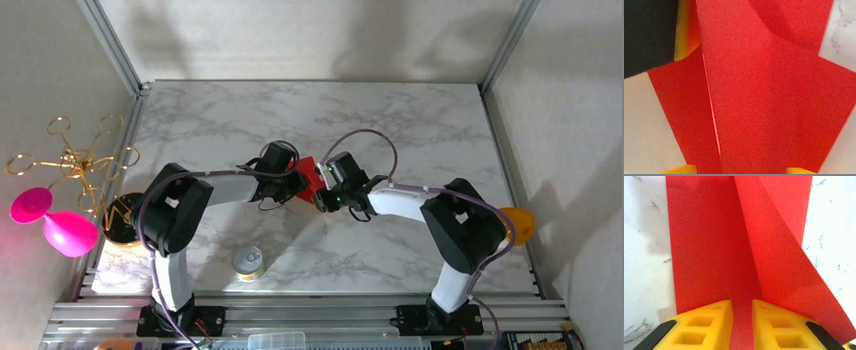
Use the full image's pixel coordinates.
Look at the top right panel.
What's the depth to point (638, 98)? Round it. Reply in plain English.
Relative to the camera, point (638, 98) sits at a depth of 13 cm.
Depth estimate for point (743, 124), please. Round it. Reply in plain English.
From the lens, point (743, 124) is about 11 cm away.
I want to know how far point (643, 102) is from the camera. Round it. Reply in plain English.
Measured from the camera, point (643, 102) is 13 cm away.
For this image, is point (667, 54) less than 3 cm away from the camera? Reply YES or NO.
NO
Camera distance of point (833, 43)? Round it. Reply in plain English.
Seen from the camera, point (833, 43) lies at a depth of 11 cm.
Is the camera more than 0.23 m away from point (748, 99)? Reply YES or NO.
NO
